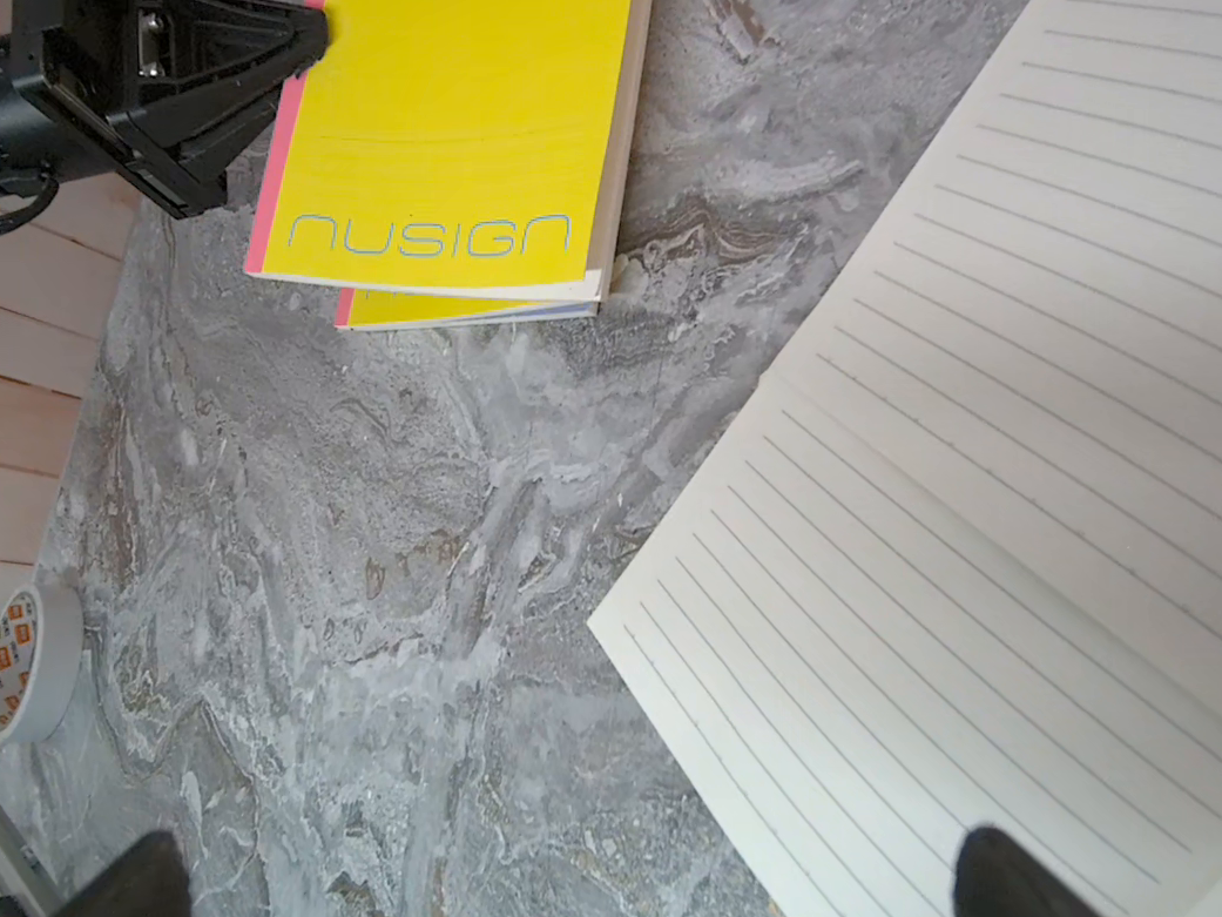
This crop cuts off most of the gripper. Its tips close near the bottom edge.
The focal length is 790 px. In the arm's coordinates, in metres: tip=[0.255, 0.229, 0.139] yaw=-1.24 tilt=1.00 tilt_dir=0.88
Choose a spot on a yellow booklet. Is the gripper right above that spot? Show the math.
Yellow booklet: pixel (445, 172)
Where the gripper would land: (918, 808)
Gap right in the picture ≈ -0.122 m
Gap up in the picture ≈ 0.192 m
Picture right, in the arm's axes = (cos(yaw), sin(yaw)) = (cos(-1.24), sin(-1.24)) = (0.325, -0.946)
Picture up, in the arm's axes = (-sin(yaw), cos(yaw)) = (0.946, 0.325)
Move = gap right * picture right + gap up * picture up = -0.122 * (0.325, -0.946) + 0.192 * (0.946, 0.325) = (0.142, 0.178) m
Goal = tip + move = (0.255, 0.229) + (0.142, 0.178) = (0.397, 0.407) m
Distance to move = sqrt(0.142^2 + 0.178^2) = 0.228 m
Lined up (within 0.02 m)? 0.228 >= 0.02, so no
